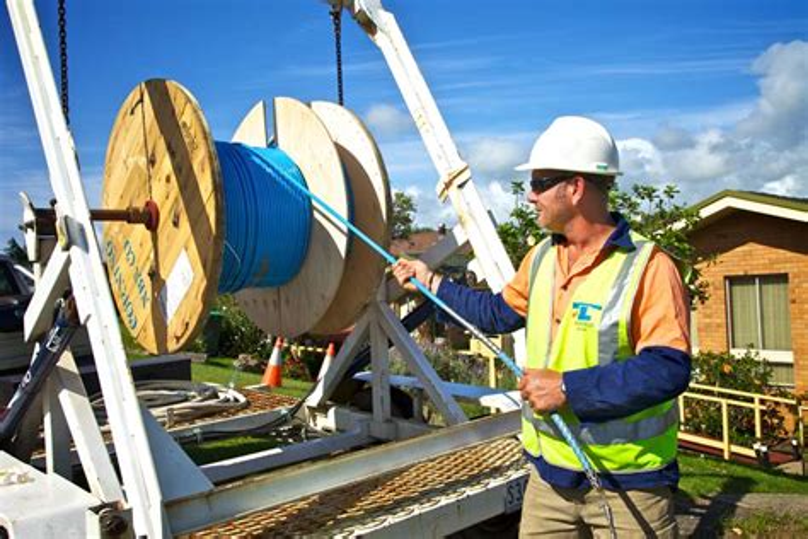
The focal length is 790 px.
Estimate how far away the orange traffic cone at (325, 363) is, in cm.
603.1
